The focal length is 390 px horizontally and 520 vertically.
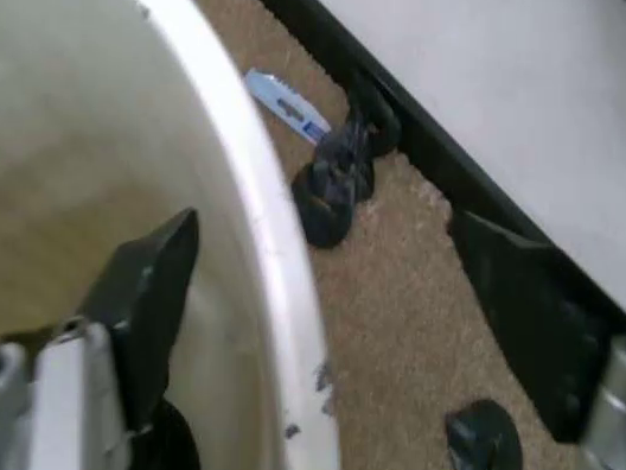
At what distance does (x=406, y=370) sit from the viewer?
34.5 centimetres

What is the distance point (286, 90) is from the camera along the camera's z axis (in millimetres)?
383

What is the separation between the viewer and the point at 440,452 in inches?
13.29

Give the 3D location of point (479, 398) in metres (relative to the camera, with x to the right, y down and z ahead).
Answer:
(0.144, 0.106, 0.347)

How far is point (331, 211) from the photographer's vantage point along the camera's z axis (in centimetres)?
36.1

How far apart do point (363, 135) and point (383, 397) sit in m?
0.176

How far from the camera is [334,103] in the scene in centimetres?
38.5

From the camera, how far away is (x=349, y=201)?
363 mm

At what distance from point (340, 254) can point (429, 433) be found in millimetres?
137

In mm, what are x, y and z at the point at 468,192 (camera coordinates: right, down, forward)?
(135, -28, 347)

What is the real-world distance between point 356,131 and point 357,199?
4.8 cm

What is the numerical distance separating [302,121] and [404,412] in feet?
0.720

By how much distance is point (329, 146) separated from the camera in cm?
37.0

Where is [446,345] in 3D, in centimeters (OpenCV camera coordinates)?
(11.7, 7.3, 35.2)

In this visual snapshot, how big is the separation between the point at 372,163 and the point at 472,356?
157mm

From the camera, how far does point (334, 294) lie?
35.0 cm

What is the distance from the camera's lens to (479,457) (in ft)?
1.111

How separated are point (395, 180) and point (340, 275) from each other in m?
0.087
